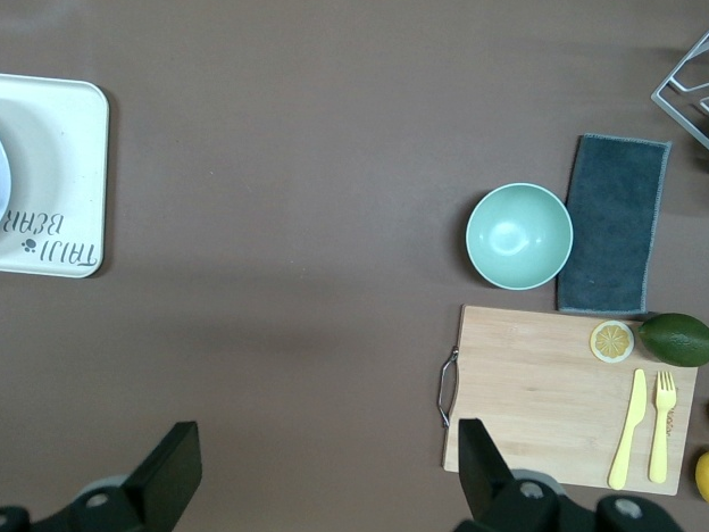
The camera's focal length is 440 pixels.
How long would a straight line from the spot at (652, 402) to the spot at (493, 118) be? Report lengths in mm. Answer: 444 mm
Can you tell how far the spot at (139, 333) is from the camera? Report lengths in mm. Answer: 618 mm
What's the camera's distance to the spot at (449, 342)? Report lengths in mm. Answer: 606 mm
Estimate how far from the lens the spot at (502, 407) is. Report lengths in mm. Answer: 598 mm
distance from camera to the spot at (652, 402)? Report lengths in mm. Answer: 592 mm
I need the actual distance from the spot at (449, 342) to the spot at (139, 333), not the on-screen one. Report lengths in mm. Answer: 434 mm
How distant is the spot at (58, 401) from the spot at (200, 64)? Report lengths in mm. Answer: 515 mm
